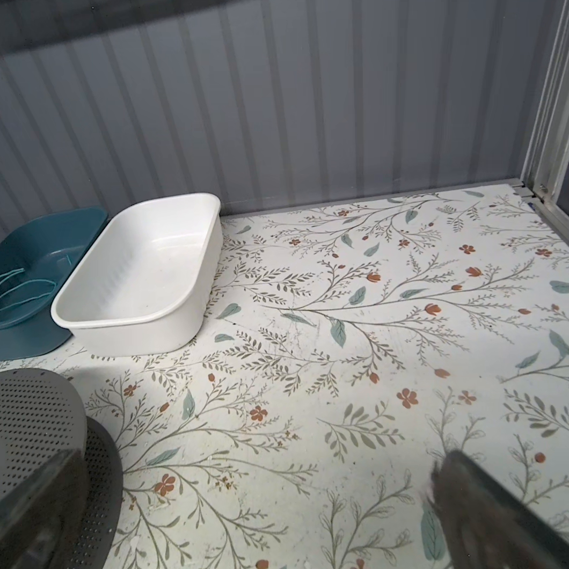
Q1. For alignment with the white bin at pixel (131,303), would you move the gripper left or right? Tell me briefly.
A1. Going by the photo, left.

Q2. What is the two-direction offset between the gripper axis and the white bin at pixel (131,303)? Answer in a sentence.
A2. Move 16.4 centimeters to the left and 16.6 centimeters down.

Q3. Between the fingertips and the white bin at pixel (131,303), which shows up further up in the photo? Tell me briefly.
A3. In the photo, the white bin at pixel (131,303) appears further up.

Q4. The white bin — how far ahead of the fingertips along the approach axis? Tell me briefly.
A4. Roughly 34.0 centimeters.

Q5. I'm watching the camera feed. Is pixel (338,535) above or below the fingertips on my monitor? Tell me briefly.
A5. Pixel (338,535) appears below the fingertips in the shot.

